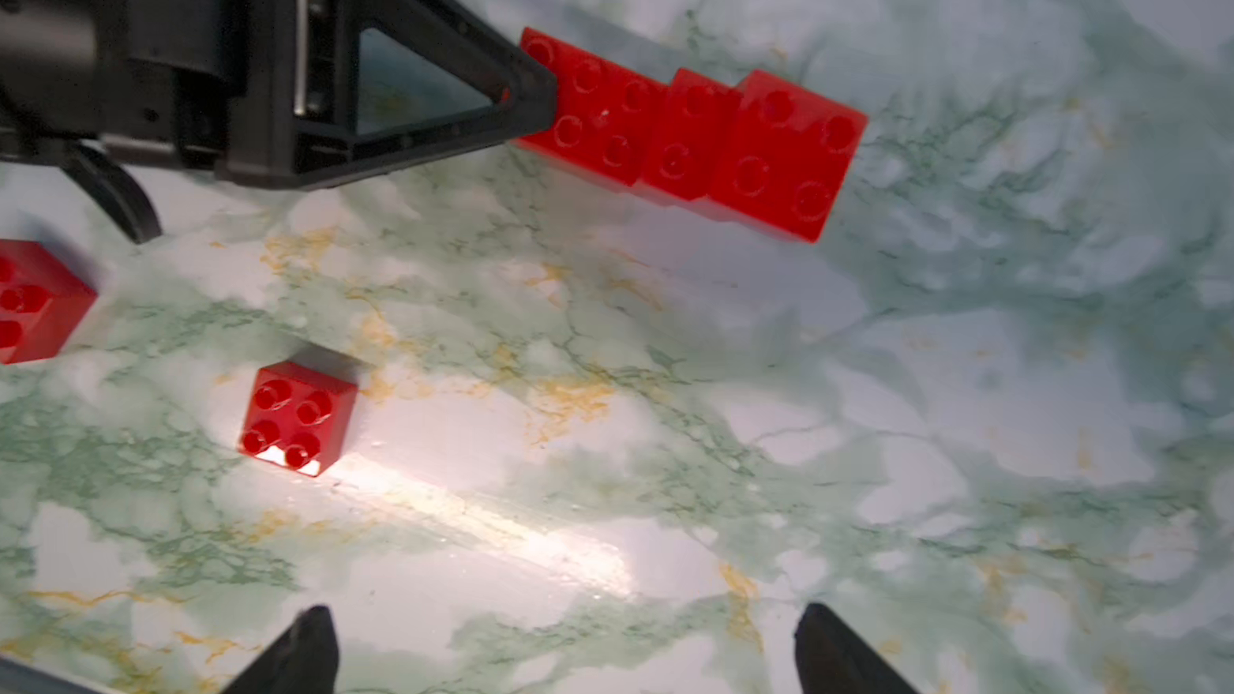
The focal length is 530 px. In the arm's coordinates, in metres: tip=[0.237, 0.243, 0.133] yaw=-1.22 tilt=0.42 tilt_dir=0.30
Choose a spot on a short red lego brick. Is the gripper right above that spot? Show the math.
Short red lego brick: pixel (14, 299)
Spot straight below the gripper: (541, 455)
Error right in the picture ≈ -0.192 m
Error up in the picture ≈ 0.057 m
Picture right, in the arm's axes = (cos(yaw), sin(yaw)) = (cos(-1.22), sin(-1.22)) = (0.344, -0.939)
Picture up, in the arm's axes = (-sin(yaw), cos(yaw)) = (0.939, 0.344)
Move = error right * picture right + error up * picture up = -0.192 * (0.344, -0.939) + 0.057 * (0.939, 0.344) = (-0.013, 0.200) m
New position = tip + move = (0.237, 0.243) + (-0.013, 0.200) = (0.224, 0.443) m
Distance to move = sqrt((-0.013)^2 + 0.200^2) = 0.200 m
Lined up (within 0.02 m)? 0.200 >= 0.02, so no
